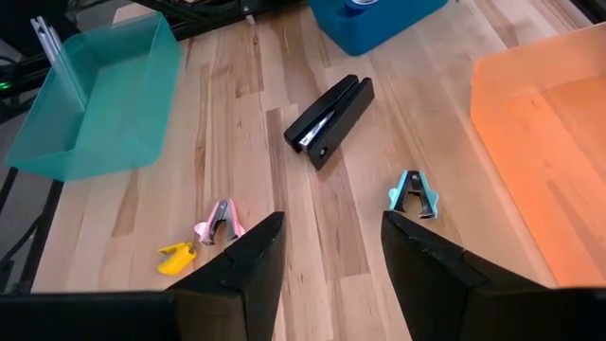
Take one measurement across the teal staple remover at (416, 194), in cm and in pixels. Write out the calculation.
Actual size ≈ 4.5 cm
Edges: (388, 194), (437, 194)
Size in the image = 437 - 388 = 49 px
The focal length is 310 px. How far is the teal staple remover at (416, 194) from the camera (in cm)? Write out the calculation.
Distance = focal length · actual size / size in the image = 310 · 4.5 / 49 = 28.5 cm
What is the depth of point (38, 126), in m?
0.436
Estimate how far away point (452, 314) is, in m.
0.064
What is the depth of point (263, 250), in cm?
7.5
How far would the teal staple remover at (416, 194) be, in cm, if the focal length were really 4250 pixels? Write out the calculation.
Distance = focal length · actual size / size in the image = 4250 · 4.5 / 49 = 390.3 cm
